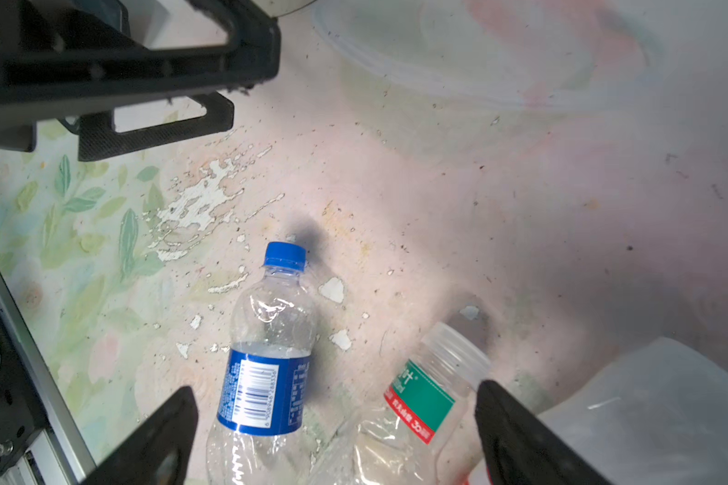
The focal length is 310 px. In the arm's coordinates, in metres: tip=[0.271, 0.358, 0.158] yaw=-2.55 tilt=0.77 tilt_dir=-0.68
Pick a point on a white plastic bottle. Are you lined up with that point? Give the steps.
White plastic bottle: at (244, 465)
Spot straight below the gripper: (383, 347)
Gap right in the image ≈ -0.080 m
Gap up in the image ≈ -0.058 m
Image right, in the arm's axes = (cos(yaw), sin(yaw)) = (cos(-2.55), sin(-2.55)) = (-0.830, -0.558)
Image up, in the arm's axes = (-sin(yaw), cos(yaw)) = (0.558, -0.830)
Move = gap right * image right + gap up * image up = -0.080 * (-0.830, -0.558) + (-0.058) * (0.558, -0.830) = (0.034, 0.093) m
Target = tip + move = (0.271, 0.358) + (0.034, 0.093) = (0.305, 0.451) m
Distance to move = sqrt(0.034^2 + 0.093^2) = 0.099 m
Lined up (within 0.02 m)? 0.099 >= 0.02, so no
